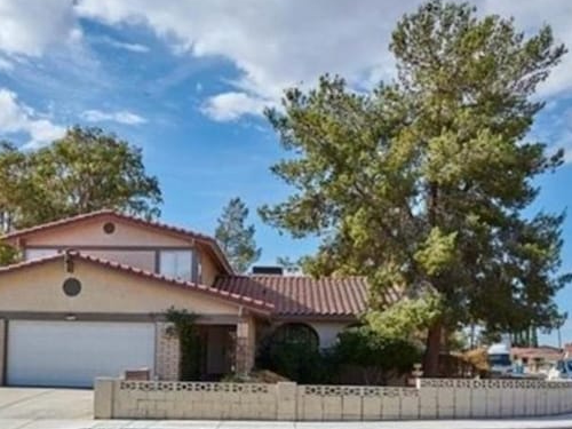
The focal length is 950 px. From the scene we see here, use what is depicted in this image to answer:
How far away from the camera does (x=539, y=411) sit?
2209cm

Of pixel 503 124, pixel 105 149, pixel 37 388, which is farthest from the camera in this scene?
pixel 105 149

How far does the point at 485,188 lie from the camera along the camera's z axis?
30363 mm

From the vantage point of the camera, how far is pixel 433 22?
1238 inches

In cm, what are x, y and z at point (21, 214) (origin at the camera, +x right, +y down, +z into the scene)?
(-1279, -1, 4546)

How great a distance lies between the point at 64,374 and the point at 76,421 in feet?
26.9

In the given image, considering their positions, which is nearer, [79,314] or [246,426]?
[246,426]

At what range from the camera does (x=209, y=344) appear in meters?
30.0

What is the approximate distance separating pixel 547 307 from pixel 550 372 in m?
8.16

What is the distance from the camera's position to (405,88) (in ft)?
106

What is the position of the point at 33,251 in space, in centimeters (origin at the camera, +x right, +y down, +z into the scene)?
(-878, 127, 3276)

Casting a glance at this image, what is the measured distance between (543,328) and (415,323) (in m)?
6.07

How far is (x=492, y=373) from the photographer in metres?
35.0

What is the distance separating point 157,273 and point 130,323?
120 inches

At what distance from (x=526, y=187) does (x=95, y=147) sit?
23.2 metres

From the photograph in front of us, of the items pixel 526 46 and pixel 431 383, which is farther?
pixel 526 46

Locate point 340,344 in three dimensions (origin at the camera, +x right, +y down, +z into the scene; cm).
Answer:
(162, 389, 2842)

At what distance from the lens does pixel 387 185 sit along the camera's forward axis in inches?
1142

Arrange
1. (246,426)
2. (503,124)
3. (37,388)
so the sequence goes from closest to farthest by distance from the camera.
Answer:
(246,426) → (37,388) → (503,124)

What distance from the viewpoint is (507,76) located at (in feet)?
102

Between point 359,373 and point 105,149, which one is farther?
point 105,149

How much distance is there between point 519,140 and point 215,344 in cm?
1179

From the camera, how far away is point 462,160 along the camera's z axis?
1125 inches
